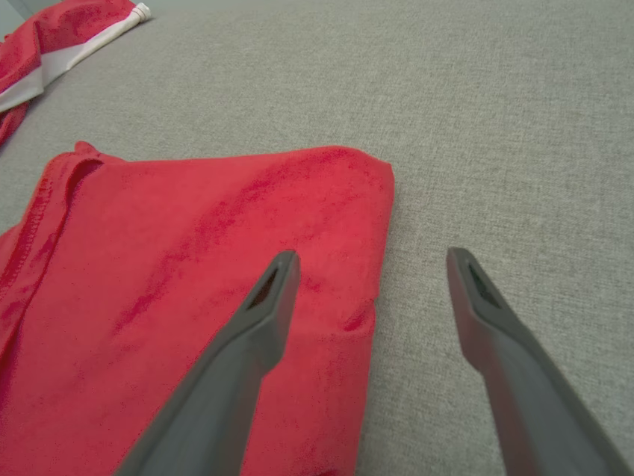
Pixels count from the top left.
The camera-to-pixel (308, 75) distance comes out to 26.8 cm.
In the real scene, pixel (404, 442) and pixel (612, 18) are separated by 29.3 cm, point to point.
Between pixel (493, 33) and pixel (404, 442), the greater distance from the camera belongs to pixel (493, 33).
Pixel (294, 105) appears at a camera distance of 25.1 cm.
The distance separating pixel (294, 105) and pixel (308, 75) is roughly 3.5 cm.
